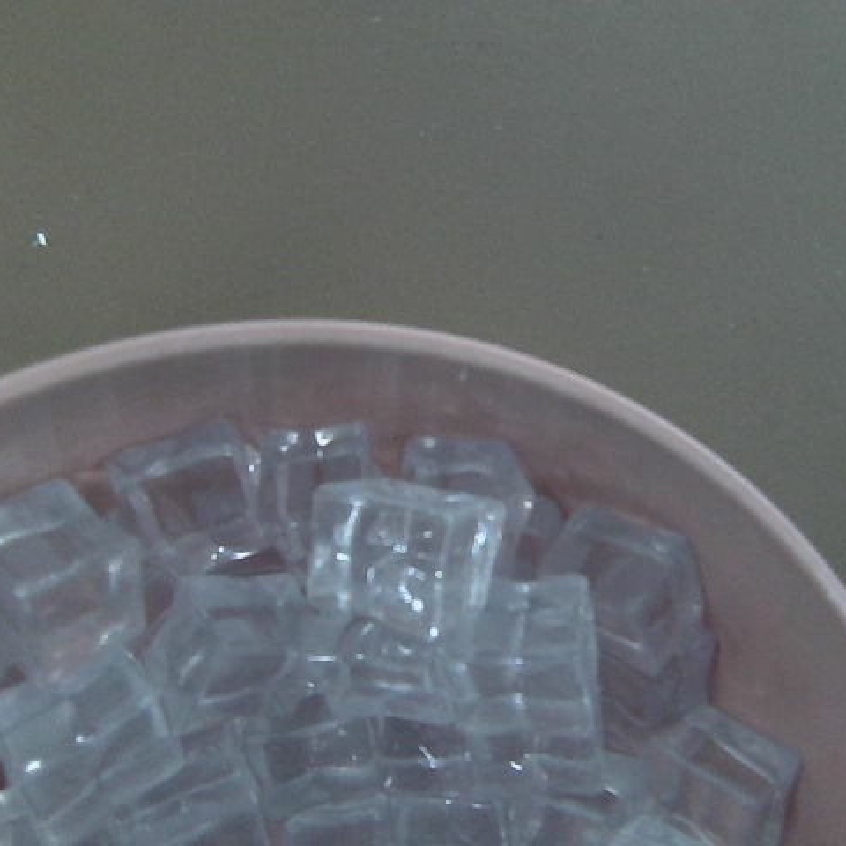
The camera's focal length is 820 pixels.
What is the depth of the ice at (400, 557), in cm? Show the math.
Physical size ≈ 3.1 cm
Edge pixels: (312, 541), (490, 575)
Apparent size = sqrt((490 - 312)^2 + (575 - 541)^2) = 181 px
Depth = focal length * physical size / apparent size = 820 * 3.1 / 181 = 14.0 cm
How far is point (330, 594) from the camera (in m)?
0.141
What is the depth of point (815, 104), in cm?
24.0
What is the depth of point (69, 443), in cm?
12.6
